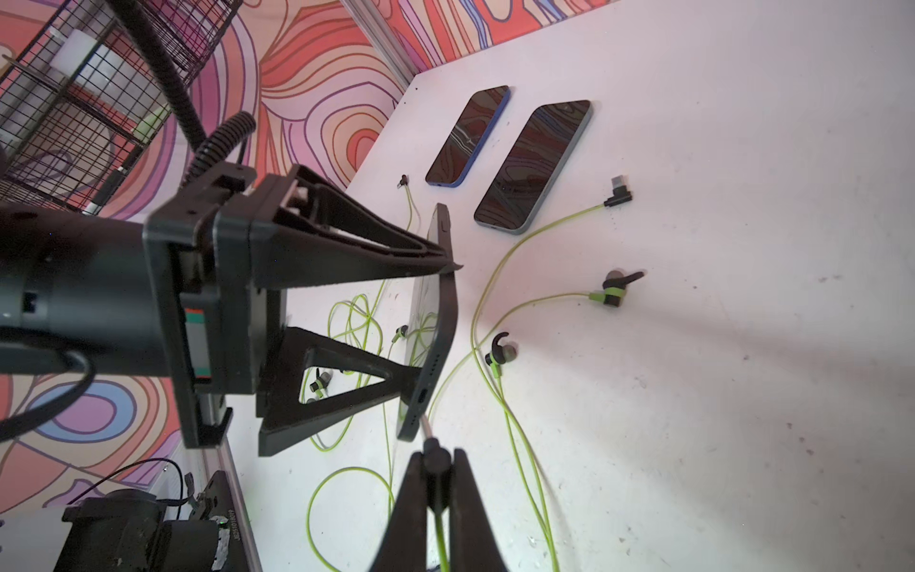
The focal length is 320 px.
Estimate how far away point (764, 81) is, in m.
0.240
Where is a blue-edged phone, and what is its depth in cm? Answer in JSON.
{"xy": [484, 108], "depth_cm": 43.9}
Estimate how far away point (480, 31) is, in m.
0.559
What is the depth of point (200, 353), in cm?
11.7
